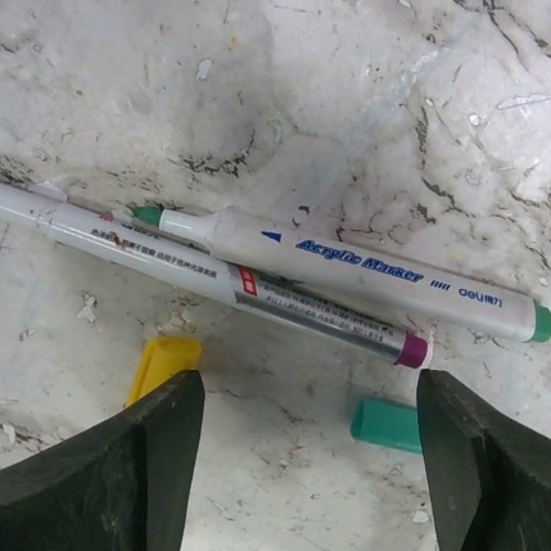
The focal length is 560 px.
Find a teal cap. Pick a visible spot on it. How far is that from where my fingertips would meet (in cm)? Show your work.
Where the fingertips would meet: pixel (311, 380), depth ≈ 14.9 cm
Teal cap: pixel (383, 423), depth ≈ 16.5 cm
Forward = object depth - fingertip depth = 16.5 - 14.9 = 1.6 cm
Right of the fingertips ≈ 2.1 cm
Down from the fingertips ≈ 1.4 cm
Total distance = √(forward² + right² + down²) = √(1.6² + 2.1² + 1.4²) = 3.0 cm
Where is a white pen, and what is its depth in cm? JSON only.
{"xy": [247, 289], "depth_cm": 14.0}
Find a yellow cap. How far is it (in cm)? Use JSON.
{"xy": [171, 353], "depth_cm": 15.2}
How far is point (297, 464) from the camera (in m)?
0.177
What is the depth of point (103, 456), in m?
0.086
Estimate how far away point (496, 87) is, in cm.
13.1
